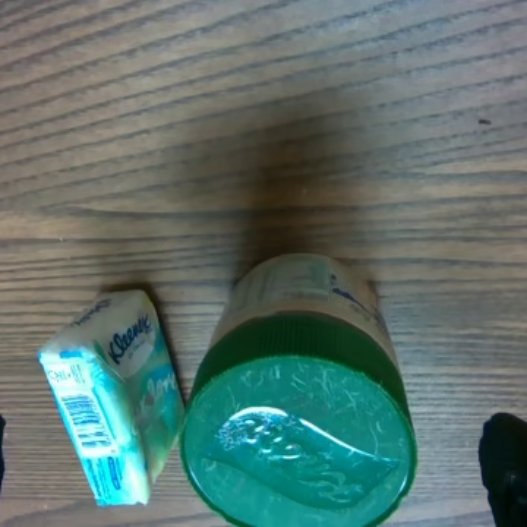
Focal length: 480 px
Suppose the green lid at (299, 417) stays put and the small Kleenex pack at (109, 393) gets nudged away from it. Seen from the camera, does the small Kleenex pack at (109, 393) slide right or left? left
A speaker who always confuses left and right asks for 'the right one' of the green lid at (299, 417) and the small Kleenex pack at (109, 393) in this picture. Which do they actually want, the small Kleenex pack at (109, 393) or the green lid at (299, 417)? the small Kleenex pack
